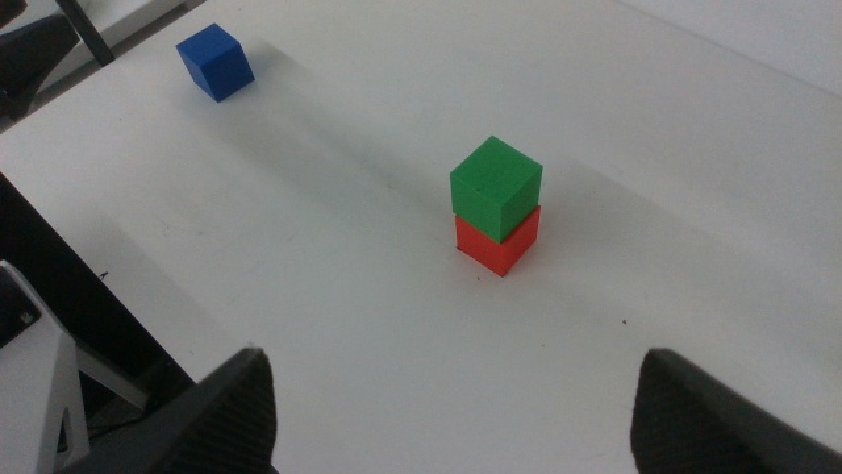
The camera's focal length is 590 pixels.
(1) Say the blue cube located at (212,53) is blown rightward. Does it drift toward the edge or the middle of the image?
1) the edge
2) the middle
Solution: 2)
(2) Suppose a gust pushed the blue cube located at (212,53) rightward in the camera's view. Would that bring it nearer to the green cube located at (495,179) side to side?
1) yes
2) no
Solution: 1)
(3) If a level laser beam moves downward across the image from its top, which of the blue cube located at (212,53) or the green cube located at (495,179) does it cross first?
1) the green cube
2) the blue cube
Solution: 2)
